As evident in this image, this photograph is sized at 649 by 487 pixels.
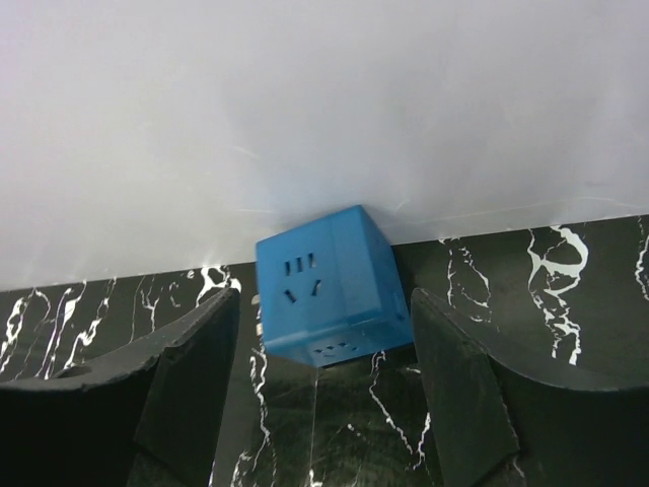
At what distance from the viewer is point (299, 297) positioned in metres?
0.181

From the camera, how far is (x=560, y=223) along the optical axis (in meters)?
0.204

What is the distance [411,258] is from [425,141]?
0.091m

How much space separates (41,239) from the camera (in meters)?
0.270

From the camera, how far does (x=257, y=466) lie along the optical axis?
0.221m

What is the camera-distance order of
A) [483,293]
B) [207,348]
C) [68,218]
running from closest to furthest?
[207,348] → [483,293] → [68,218]

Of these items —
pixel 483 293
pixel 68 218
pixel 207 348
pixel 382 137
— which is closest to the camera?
pixel 207 348

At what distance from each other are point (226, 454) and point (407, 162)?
193 millimetres

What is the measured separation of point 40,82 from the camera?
0.135 m

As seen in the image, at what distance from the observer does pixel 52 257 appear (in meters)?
0.299

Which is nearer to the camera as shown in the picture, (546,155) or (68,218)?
(546,155)

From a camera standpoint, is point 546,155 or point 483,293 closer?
point 546,155

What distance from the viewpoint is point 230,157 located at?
0.562ft

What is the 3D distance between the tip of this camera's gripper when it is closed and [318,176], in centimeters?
6.0

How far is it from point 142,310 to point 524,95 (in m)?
0.290

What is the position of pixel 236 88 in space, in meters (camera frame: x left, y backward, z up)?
(0.031, -0.134, 0.054)

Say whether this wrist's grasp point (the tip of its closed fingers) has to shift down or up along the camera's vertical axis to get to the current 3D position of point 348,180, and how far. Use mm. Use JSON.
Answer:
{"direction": "up", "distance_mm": 50}

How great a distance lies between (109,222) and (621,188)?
0.883 ft

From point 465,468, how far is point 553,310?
0.126 metres

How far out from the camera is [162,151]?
6.65 inches

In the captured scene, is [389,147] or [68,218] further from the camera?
[68,218]

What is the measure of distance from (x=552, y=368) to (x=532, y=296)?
0.134m

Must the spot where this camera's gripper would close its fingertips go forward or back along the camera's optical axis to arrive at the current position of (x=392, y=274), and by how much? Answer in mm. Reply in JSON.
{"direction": "forward", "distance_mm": 53}

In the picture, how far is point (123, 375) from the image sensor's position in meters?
0.073

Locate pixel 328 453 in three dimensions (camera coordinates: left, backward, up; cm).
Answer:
(0.0, -20.8, -10.8)

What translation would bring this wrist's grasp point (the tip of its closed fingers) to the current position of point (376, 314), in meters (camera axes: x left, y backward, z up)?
(-0.022, -0.017, -0.008)

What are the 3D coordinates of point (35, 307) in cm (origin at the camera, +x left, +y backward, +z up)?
(27.2, -36.5, -5.6)
